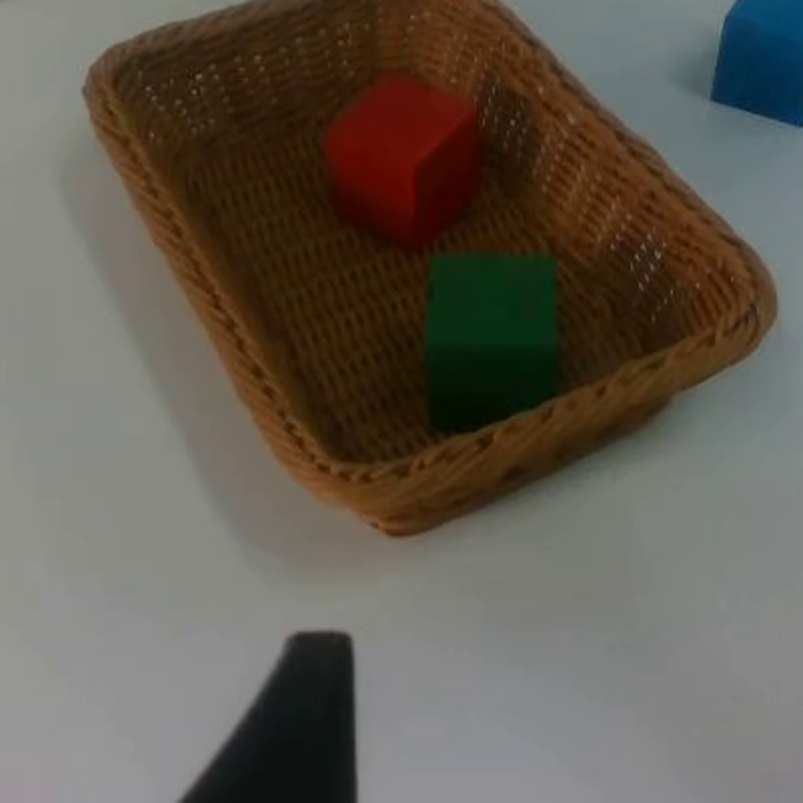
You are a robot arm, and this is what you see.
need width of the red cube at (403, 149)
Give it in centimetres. About 7.3 centimetres.
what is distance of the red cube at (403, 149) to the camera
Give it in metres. The red cube at (403, 149) sits about 0.518 metres away.
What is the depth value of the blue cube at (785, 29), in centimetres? Somewhere near 58.0 centimetres.
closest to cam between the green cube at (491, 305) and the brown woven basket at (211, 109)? The green cube is nearer the lens.
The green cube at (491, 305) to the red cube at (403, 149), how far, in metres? I get 0.100 metres.
